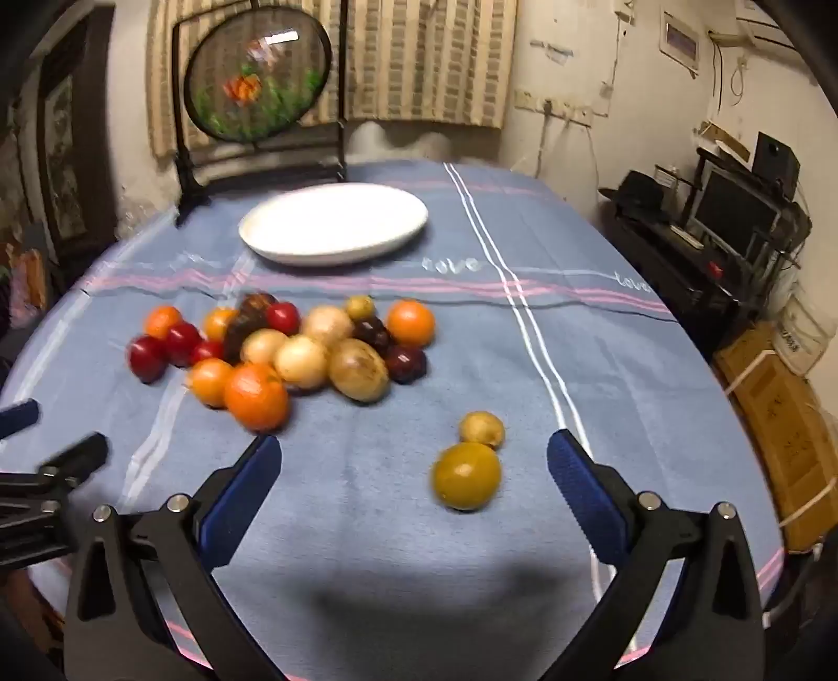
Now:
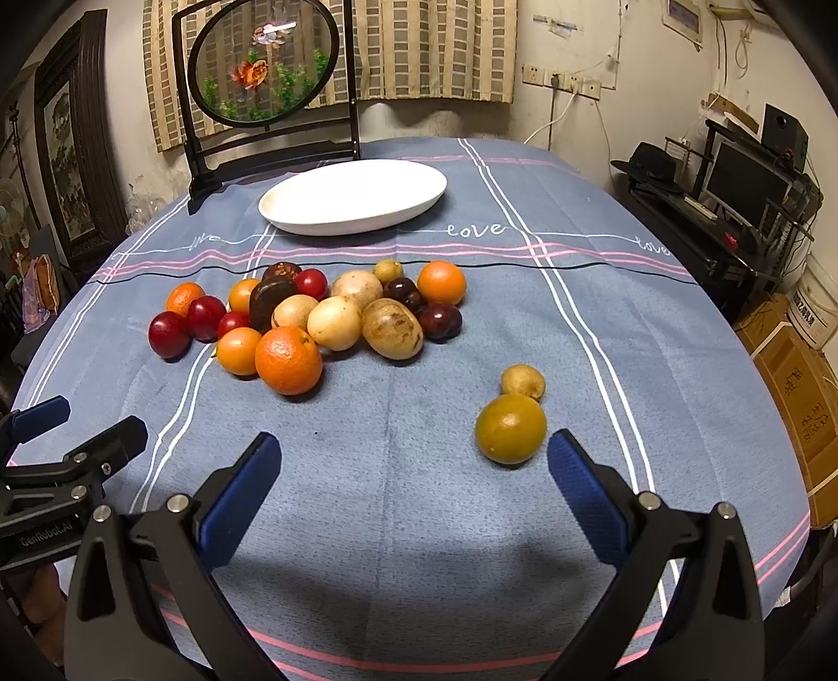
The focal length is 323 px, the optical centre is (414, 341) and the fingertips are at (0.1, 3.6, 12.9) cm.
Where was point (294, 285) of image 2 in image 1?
[265, 319]
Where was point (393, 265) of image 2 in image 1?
[364, 302]
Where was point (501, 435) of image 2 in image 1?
[454, 484]
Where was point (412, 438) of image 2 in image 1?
[370, 479]
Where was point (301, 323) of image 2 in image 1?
[269, 360]
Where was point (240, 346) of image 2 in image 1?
[211, 378]
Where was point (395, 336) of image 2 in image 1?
[358, 378]
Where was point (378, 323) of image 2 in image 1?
[343, 366]
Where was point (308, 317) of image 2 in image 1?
[276, 354]
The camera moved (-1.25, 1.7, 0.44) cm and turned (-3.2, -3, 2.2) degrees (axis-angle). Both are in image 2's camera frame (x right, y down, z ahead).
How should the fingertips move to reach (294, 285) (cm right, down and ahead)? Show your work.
Same point in image 1: (265, 319)
Lens distortion: too large to triangulate
Estimated depth ≈ 23.8 cm
Right of the camera ≈ -9.5 cm
Down from the camera ≈ -4.4 cm
Offset = (right, down, depth) − fingertips = (-9.5, -4.4, 23.8) − (0.1, 3.6, 12.9) = (-9.6, -8.0, 10.9) cm
Would closing now pinch that exact spot? no
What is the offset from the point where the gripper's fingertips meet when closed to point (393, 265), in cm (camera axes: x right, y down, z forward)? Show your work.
Same point in image 1: (364, 302)
Lens distortion: small
Corrected for the turn = (364, 302) rotated by (3.2, 3, -2.2) degrees = (379, 286)
Disparity in y = 286 − 265 = 21 px
Pixels from centre = 286 − 341 = -55 px
Depth = (focal length × move down − pixels from centre × move ahead) / disparity = (323 × 1.7 − (-55) × 0.44) / 21 = (549.1 − (-24.2)) / 21 = 573.3 / 21 = 27.3 cm
Right of the camera = (x − centre x) × depth / focal length = (393 − 414) × 27.3 / 323 = -1.8 cm
Down from the camera = (y − centre y) × depth / focal length = (265 − 341) × 27.3 / 323 = -6.4 cm
Offset = (right, down, depth) − fingertips = (-1.8, -6.4, 27.3) − (0.1, 3.6, 12.9) = (-1.9, -10.0, 14.4) cm
Would closing now pinch that exact spot? no
